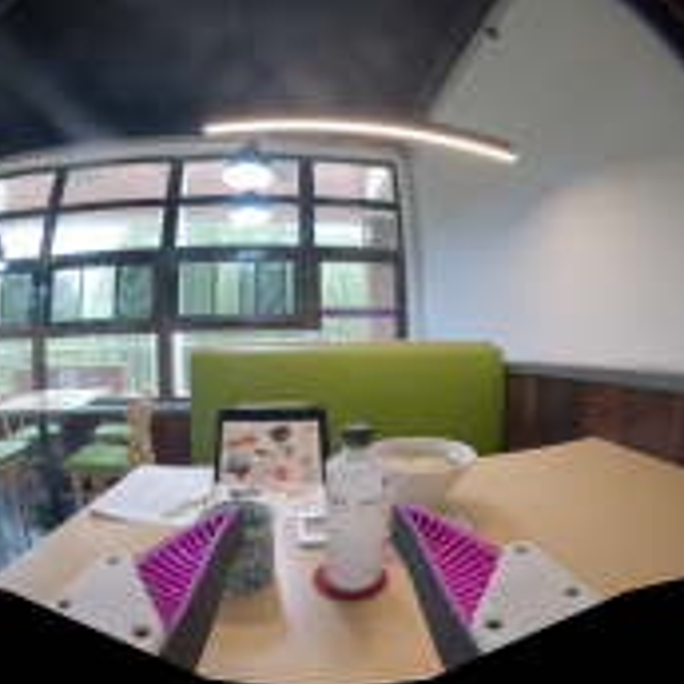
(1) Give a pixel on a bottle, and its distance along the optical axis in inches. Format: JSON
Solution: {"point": [355, 514], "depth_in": 11.9}
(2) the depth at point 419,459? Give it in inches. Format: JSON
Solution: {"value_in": 25.1}
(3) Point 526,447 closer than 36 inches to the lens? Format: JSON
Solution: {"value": false}
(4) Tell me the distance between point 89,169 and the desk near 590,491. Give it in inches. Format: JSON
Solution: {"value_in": 163.5}
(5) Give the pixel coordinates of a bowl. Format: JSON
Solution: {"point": [419, 455]}
